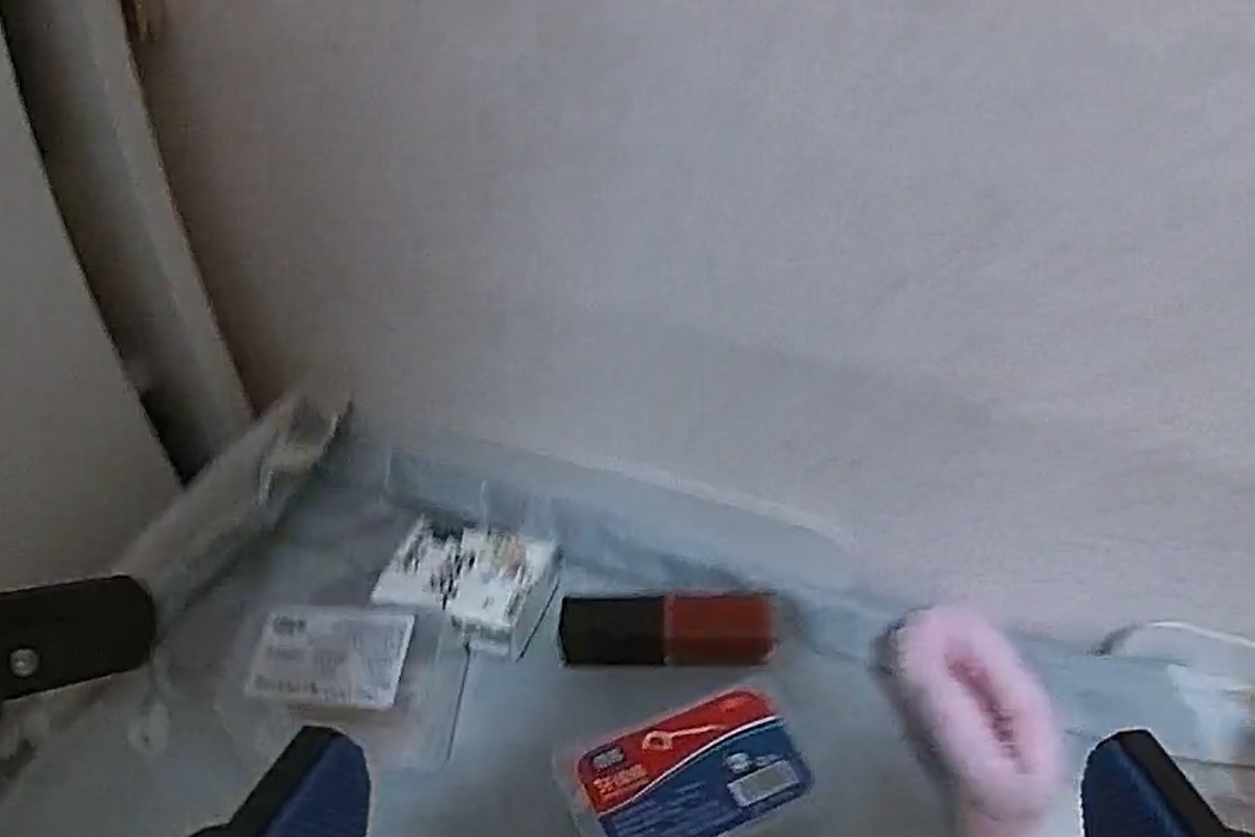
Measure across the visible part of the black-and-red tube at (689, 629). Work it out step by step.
Actual span ≈ 7.5 cm
Opposite edges: (558, 629), (774, 629)
Apparent span = 774 − 558 = 216 px
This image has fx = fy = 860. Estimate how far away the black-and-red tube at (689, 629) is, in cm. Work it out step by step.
Depth = focal length × actual span ÷ apparent span = 860 × 7.5 ÷ 216 = 29.9 cm
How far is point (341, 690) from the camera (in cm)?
28.7
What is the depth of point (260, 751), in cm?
26.6
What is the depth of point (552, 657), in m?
0.30
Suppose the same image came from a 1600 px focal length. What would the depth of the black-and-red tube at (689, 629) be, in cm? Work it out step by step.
Depth = focal length × actual span ÷ apparent span = 1600 × 7.5 ÷ 216 = 55.6 cm
